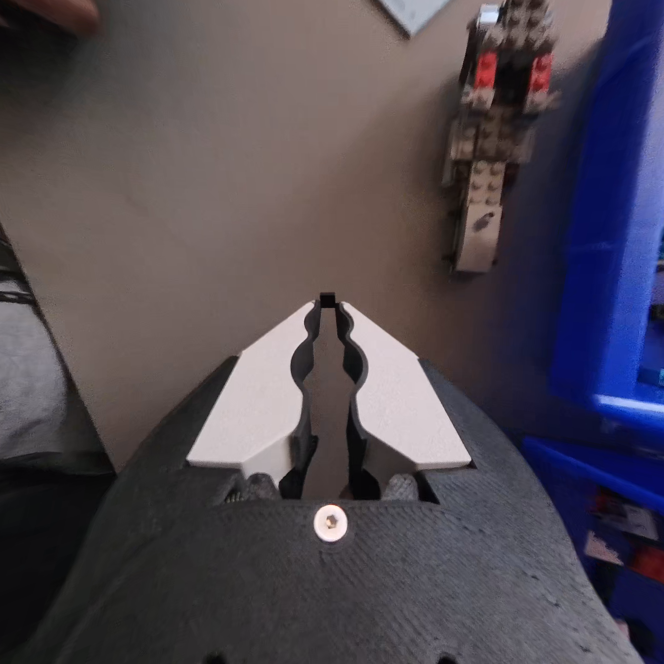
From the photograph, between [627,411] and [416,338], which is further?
[416,338]

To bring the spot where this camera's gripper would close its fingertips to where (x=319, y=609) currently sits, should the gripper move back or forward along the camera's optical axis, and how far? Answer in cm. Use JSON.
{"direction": "back", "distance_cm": 11.2}

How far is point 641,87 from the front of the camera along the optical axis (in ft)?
0.343

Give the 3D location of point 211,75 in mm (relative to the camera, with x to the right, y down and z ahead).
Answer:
(-73, -154, 168)

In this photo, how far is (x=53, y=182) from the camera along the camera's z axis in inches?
7.00

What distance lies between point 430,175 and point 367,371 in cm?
13.2

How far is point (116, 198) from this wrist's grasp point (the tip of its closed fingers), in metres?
0.153

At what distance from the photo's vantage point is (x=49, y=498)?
179 mm

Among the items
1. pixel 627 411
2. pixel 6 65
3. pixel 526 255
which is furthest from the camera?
pixel 6 65

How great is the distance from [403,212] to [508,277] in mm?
70

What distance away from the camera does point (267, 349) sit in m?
0.099

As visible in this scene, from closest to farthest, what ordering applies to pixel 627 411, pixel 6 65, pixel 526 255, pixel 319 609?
pixel 319 609 < pixel 627 411 < pixel 526 255 < pixel 6 65

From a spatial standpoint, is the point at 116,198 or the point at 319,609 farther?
the point at 116,198

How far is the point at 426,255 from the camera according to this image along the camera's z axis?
0.161m

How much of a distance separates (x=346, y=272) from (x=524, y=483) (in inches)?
5.08

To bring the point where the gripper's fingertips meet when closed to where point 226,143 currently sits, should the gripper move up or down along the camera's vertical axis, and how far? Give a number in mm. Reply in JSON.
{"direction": "up", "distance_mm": 100}

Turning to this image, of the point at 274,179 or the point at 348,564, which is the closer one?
the point at 348,564

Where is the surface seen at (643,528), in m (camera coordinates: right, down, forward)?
(0.151, 0.095, 0.135)

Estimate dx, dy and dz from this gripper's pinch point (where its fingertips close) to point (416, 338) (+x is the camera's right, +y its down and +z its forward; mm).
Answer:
(51, 18, 10)

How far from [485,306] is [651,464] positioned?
107 millimetres

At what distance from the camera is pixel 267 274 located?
169 mm

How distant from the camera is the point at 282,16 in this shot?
163 mm

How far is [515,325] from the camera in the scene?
0.519 ft

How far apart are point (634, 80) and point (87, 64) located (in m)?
0.285

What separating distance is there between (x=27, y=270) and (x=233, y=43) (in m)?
0.192

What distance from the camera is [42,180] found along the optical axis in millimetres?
178

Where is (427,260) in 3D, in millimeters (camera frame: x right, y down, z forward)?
(56, -42, 161)
